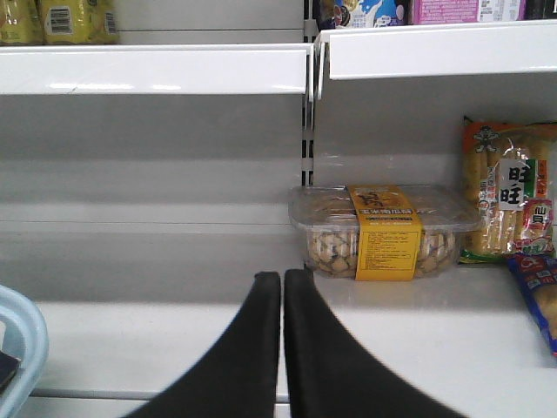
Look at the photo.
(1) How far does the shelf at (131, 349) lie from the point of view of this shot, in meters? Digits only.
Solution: 0.452
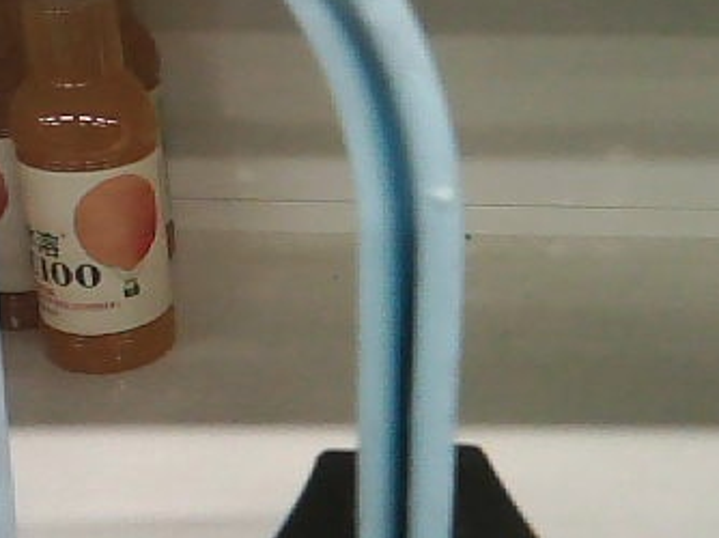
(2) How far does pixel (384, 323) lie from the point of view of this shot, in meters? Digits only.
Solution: 0.097
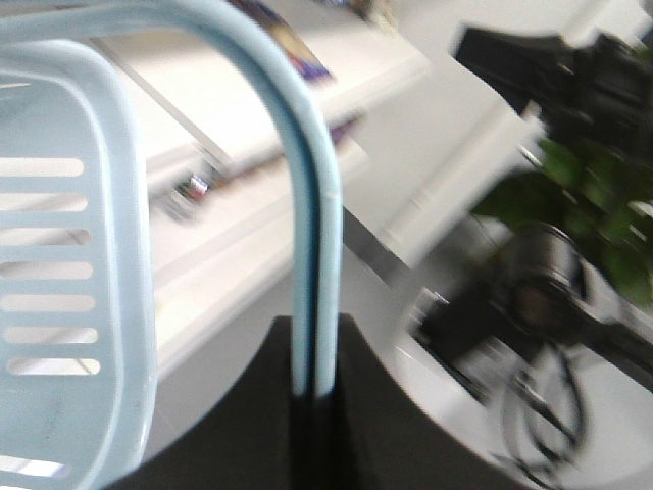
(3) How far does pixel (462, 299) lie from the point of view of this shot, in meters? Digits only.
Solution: 0.489
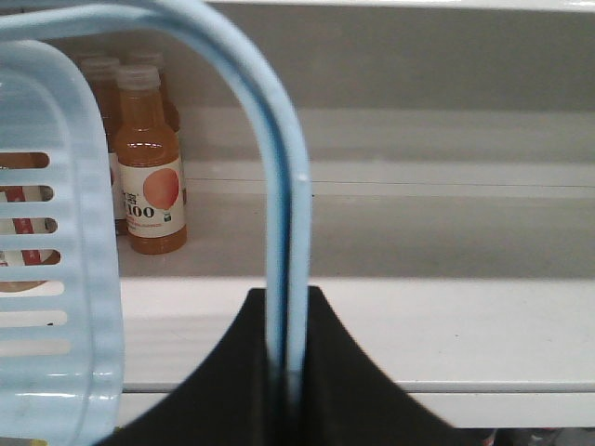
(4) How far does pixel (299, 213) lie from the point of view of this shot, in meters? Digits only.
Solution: 0.096
